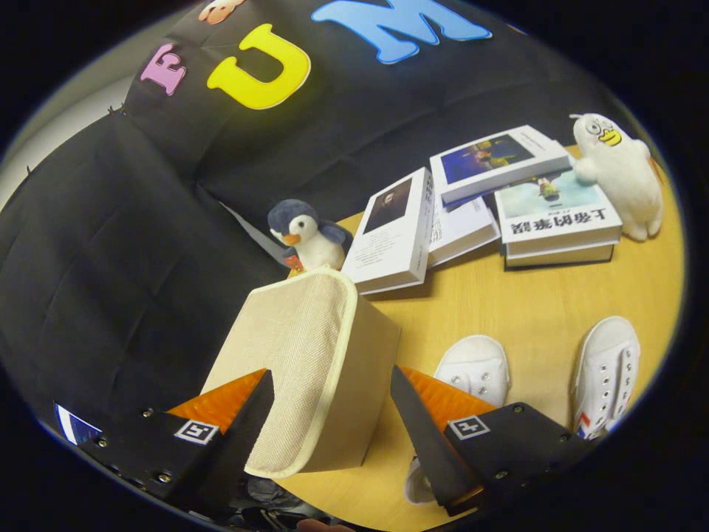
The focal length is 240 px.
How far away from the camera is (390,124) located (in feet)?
1.708

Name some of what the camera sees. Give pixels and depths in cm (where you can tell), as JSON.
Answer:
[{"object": "white plush duck", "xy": [620, 174]}, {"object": "plush penguin", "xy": [306, 235], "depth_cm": 46.9}, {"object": "beige fabric storage box", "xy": [325, 369], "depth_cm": 19.4}, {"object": "wooden table", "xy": [516, 311], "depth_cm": 24.6}]

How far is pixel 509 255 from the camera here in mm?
263

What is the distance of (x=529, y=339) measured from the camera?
21.2cm

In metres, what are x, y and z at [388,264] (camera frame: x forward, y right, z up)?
(0.340, 0.049, 0.002)

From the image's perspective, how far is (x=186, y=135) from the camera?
677mm

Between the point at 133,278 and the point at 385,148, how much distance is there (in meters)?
1.048

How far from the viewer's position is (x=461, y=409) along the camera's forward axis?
85 mm

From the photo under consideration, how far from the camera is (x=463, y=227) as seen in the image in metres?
0.318

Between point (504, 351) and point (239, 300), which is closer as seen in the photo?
point (504, 351)

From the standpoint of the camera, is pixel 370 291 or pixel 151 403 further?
pixel 151 403

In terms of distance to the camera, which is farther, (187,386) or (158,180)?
(158,180)

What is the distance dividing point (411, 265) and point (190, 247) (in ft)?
3.185

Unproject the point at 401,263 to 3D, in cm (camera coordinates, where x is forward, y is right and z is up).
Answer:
(32.1, 6.3, 0.4)

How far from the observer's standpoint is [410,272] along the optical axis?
308 mm

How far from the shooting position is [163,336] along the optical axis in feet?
2.286

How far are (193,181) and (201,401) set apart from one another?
1206 millimetres

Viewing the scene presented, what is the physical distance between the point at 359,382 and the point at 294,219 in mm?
344
